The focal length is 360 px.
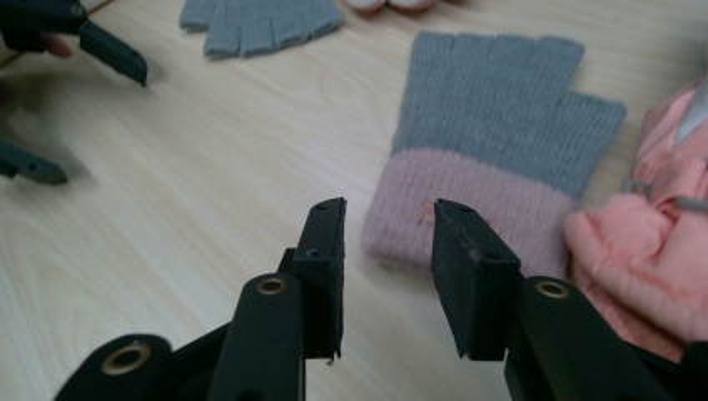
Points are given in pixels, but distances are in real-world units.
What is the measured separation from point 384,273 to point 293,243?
46mm

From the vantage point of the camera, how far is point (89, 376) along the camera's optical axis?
0.05 meters

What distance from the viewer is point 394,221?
0.15m

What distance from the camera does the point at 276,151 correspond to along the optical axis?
0.20m

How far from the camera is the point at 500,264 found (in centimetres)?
7.0

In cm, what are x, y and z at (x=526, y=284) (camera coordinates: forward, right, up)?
(6.9, 3.3, -1.6)

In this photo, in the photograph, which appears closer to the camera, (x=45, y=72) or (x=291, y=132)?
(x=291, y=132)

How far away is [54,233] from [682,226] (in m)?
0.27

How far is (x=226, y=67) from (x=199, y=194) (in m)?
0.10

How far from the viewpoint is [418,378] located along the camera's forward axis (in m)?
0.14

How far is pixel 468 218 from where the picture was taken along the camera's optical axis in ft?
0.29

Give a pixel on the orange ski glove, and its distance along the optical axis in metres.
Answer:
(660, 251), 0.110 metres

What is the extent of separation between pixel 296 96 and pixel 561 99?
0.14m

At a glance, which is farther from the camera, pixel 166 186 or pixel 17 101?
pixel 17 101

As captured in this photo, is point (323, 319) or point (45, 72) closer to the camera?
point (323, 319)

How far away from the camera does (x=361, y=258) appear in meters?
0.16

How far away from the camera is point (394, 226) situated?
5.90 inches

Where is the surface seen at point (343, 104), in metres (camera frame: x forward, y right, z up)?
(0.213, -0.006, 0.056)
